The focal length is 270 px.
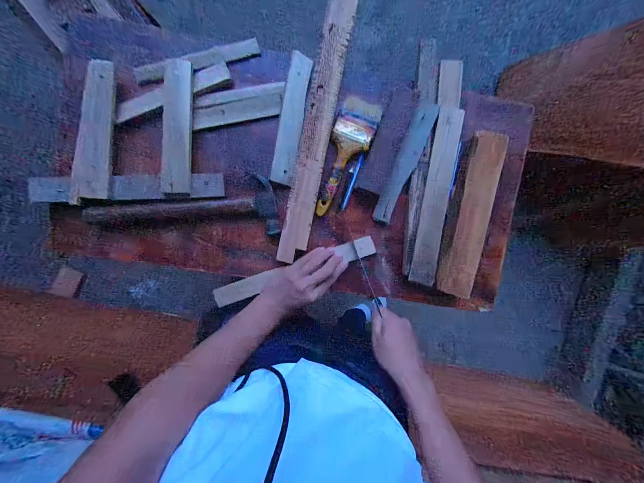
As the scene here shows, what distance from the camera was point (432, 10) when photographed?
1.444 feet

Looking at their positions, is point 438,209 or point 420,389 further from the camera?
point 438,209

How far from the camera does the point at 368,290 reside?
0.48 metres

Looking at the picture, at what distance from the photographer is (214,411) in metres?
0.29

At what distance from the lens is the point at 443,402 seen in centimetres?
39.8

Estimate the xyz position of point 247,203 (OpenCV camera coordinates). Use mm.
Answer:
(-127, -64, 462)

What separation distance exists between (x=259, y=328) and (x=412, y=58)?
0.50 metres

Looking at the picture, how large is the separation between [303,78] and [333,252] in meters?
0.29

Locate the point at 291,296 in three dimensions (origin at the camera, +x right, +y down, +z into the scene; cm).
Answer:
(-4.9, 8.9, 44.1)

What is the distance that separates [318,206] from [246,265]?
0.16 m

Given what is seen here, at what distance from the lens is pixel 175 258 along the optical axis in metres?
0.44

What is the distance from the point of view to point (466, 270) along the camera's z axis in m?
0.46

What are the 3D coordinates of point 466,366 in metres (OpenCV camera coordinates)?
(0.216, 0.188, 0.407)

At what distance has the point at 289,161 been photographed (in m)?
0.46

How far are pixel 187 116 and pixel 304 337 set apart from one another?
39.9 centimetres

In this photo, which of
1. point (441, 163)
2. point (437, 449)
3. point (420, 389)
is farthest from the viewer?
point (441, 163)

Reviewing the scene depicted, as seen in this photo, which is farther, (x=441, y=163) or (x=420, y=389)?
(x=441, y=163)

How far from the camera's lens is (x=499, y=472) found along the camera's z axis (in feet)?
1.07

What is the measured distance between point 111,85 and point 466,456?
736 millimetres

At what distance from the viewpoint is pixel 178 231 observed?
0.45 metres

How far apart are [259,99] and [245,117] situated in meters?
0.04

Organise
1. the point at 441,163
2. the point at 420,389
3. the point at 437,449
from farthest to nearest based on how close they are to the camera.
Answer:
the point at 441,163 > the point at 420,389 > the point at 437,449
